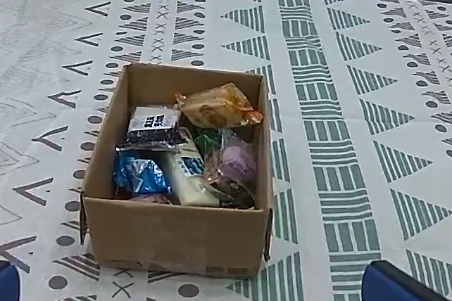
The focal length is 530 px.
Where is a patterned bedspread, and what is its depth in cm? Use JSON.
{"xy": [409, 129], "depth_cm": 64.9}
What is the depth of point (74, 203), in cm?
54.3
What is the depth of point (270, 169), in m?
0.45
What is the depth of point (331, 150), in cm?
61.8
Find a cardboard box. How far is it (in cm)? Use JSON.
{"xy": [177, 234], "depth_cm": 43.0}
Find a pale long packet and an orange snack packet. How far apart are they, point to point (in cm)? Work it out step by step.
Pale long packet: pixel (191, 179), depth ≈ 52.5 cm
Orange snack packet: pixel (219, 107), depth ≈ 51.3 cm
Gap in the image plane ≈ 7.6 cm
Depth gap = 52.5 − 51.3 = 1.2 cm
Distance = √(gap in the image plane² + depth gap²) = √(7.6² + 1.2²) = 7.7 cm
